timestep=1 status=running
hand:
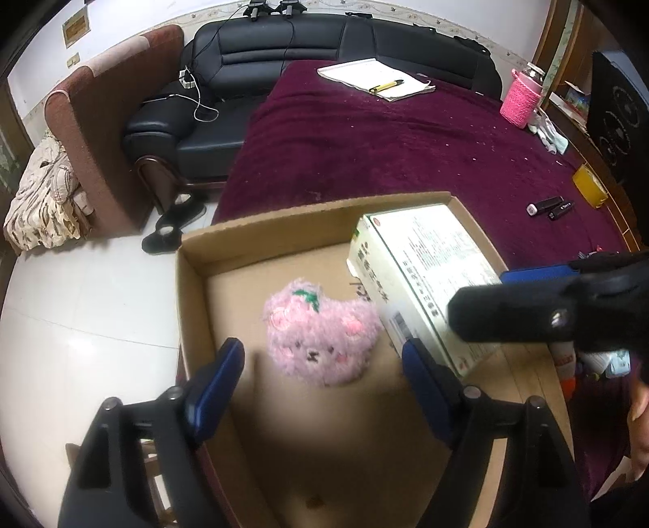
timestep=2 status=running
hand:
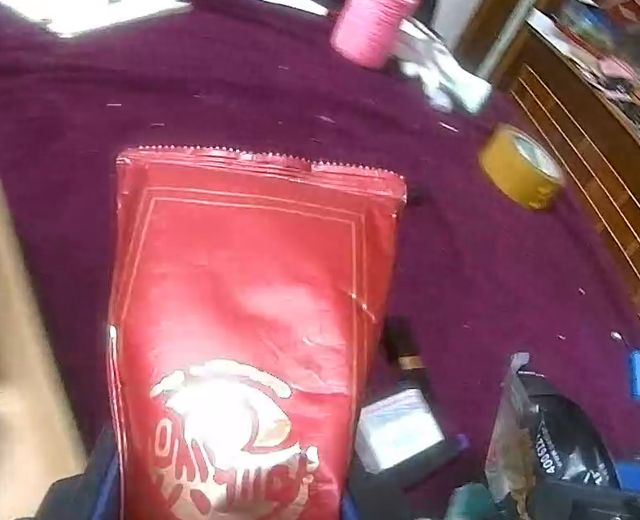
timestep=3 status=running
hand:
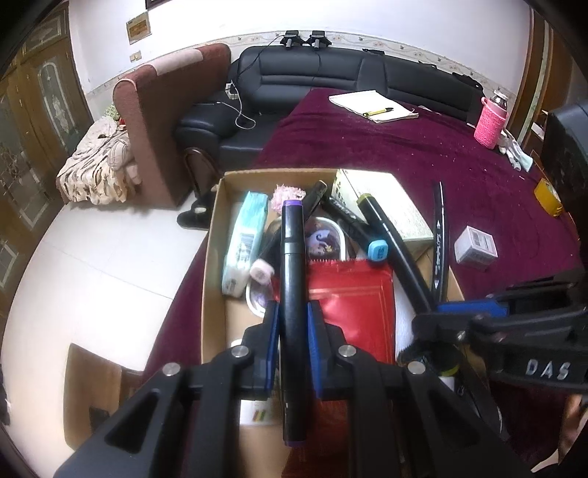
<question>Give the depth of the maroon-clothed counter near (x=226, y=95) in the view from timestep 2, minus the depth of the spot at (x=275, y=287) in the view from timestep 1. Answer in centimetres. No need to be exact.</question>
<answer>31</answer>
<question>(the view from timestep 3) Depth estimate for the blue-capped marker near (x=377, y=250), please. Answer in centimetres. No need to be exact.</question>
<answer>14</answer>
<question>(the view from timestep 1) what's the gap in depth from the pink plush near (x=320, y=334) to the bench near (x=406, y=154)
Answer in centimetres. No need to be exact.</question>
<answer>14</answer>
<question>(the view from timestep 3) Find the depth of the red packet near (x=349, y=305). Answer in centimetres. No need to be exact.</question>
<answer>13</answer>
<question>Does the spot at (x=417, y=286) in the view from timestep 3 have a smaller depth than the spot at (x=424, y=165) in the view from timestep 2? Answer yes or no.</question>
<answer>yes</answer>
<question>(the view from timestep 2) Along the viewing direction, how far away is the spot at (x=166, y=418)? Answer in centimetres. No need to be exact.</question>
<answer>9</answer>
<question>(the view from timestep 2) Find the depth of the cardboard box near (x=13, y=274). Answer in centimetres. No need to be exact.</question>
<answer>21</answer>
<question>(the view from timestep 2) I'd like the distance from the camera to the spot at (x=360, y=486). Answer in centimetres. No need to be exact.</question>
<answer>9</answer>
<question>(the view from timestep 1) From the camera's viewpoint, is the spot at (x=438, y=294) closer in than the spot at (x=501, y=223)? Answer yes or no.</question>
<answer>yes</answer>
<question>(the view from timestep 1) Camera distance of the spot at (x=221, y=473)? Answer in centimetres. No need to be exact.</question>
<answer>8</answer>
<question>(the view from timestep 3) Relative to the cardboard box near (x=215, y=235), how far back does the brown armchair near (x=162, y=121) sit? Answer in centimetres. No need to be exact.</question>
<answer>72</answer>
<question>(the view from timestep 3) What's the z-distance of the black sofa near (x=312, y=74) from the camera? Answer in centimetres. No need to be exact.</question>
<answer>110</answer>
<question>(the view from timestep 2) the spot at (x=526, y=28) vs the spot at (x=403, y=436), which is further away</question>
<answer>spot at (x=526, y=28)</answer>
